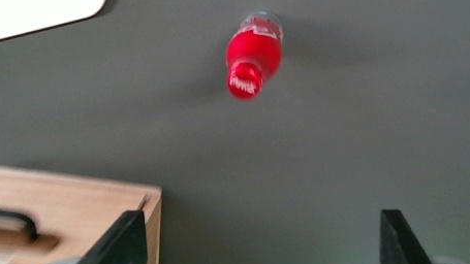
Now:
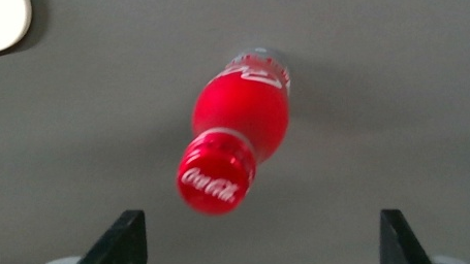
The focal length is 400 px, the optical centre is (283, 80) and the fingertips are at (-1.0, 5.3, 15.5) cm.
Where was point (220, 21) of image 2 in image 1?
out of view
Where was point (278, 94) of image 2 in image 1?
[275, 43]
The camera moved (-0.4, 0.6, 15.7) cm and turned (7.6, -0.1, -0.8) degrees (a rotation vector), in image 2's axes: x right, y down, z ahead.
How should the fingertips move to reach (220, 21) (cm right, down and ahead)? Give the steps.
In image 1: out of view, so can't triangulate
Estimated depth ≈ 31.0 cm
Right of the camera = (x - centre x) × depth / focal length = (220 - 283) × 31.0 / 400 = -4.9 cm
Down from the camera = (y - centre y) × depth / focal length = (21 - 80) × 31.0 / 400 = -4.6 cm
From the fingertips = (right, down, depth) - fingertips = (-4.9, -4.6, 31.0) - (-1.0, 5.3, 15.5) = (-3.9, -9.9, 15.5) cm
Between the fingers? no
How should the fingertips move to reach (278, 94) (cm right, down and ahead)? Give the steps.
In image 1: (275, 43)
Lens distortion: small
With the camera's turn undone = (275, 43) rotated by (-7.6, 0.1, 0.8) degrees = (276, 96)
Disparity in x = 276 - 278 = -2 px, too small to triangulate
Estimated depth ≈ 21.3 cm
Right of the camera = (x - centre x) × depth / focal length = (278 - 283) × 21.3 / 400 = -0.3 cm
Down from the camera = (y - centre y) × depth / focal length = (94 - 80) × 21.3 / 400 = 0.7 cm
From the fingertips = (right, down, depth) - fingertips = (-0.3, 0.7, 21.3) - (-1.0, 5.3, 15.5) = (0.7, -4.6, 5.8) cm
Between the fingers? no
